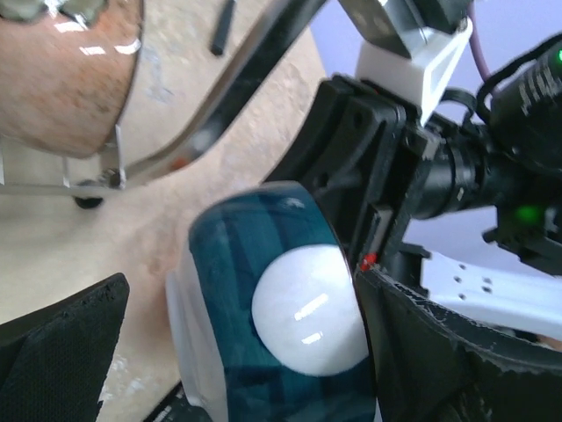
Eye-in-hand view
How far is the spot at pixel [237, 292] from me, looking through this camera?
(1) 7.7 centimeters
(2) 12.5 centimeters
(2) 12.5 centimeters
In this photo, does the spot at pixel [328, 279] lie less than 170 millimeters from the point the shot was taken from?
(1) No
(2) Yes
(2) Yes
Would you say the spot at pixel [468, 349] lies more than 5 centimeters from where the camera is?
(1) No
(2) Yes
(2) Yes
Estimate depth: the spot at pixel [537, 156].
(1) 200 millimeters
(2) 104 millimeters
(1) 200 millimeters
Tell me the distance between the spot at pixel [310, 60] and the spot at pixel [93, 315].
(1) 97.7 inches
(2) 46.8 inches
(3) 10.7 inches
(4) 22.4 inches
(4) 22.4 inches
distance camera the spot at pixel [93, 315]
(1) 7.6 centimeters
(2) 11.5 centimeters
(2) 11.5 centimeters
